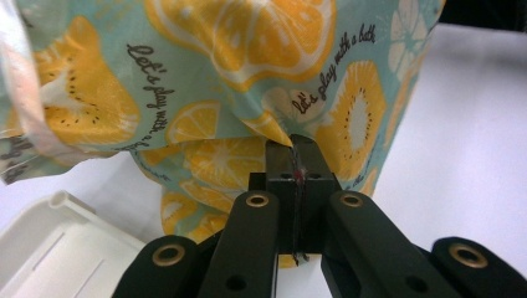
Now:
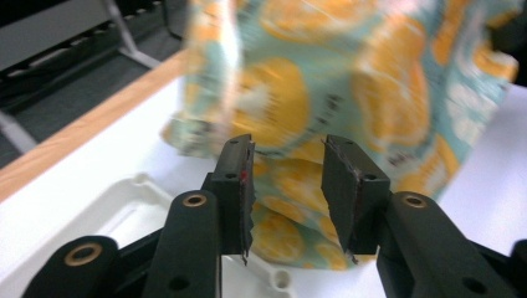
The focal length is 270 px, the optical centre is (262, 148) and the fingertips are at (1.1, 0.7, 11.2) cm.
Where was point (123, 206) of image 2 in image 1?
[52, 230]
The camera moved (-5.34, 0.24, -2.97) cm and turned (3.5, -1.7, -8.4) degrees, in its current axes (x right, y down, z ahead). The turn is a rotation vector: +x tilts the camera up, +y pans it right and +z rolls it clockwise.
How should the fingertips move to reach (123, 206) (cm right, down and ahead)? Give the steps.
Match in image 1: (52, 230)
Lens distortion: small
Corrected for the turn = (52, 230) rotated by (-3.5, 1.7, 8.4) degrees = (50, 215)
Shift in x = 50 - 123 = -73 px
Pixels from centre = 50 - 262 = -212 px
Depth = (focal length * move right - pixels from centre * move ahead) / shift = (270 * (-5.34) - (-212) * (-2.97)) / (-73) = (-1441.8 - 629.64) / (-73) = -2071.44 / (-73) = 28.4 cm
Right of the camera = (x - centre x) * depth / focal length = (123 - 262) * 28.4 / 270 = -14.6 cm
Down from the camera = (y - centre y) * depth / focal length = (206 - 148) * 28.4 / 270 = 6.1 cm
From the fingertips = (right, down, depth) - fingertips = (-14.6, 6.1, 28.4) - (1.1, 0.7, 11.2) = (-15.7, 5.4, 17.2) cm
If I closed now, would that point be between the fingertips? no
